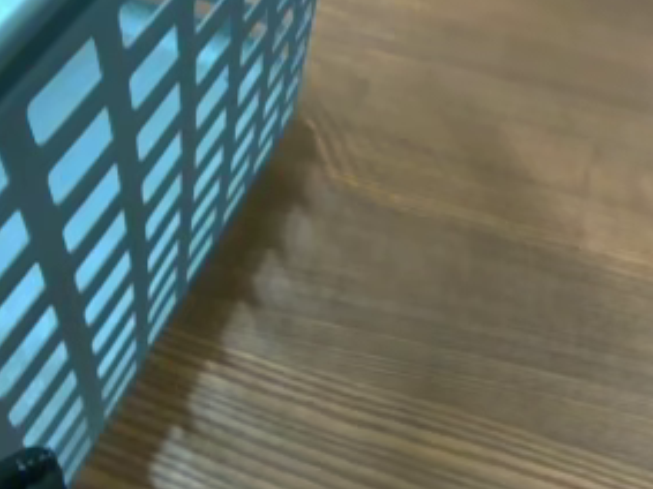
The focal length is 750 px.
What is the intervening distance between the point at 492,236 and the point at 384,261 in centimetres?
7.2

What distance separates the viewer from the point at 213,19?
246 mm

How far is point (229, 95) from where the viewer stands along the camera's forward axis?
302 mm

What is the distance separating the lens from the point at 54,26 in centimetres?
16.3

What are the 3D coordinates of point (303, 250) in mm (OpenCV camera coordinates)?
(-12, 3, 441)

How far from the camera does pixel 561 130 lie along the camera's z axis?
1.670ft

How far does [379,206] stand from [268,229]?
6.9cm

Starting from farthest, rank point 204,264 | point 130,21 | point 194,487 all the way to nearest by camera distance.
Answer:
1. point 204,264
2. point 194,487
3. point 130,21

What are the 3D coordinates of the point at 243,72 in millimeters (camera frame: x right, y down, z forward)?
(-32, -68, 304)

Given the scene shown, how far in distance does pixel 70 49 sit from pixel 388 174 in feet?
1.047

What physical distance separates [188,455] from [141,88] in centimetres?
20.8

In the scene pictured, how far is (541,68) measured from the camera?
21.46 inches

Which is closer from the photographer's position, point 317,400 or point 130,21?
point 130,21

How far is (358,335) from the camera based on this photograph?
41.1cm

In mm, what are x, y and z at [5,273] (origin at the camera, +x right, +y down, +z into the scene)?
(-79, 7, 201)

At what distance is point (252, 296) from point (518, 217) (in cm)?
17.2

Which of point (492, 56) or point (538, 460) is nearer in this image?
point (538, 460)

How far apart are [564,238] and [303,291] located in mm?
167

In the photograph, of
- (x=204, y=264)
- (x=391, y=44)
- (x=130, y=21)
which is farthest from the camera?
(x=391, y=44)

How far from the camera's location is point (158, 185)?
0.286 m

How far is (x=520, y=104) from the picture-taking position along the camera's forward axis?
52.1 cm

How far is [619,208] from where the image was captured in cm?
47.3

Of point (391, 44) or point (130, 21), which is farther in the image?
point (391, 44)
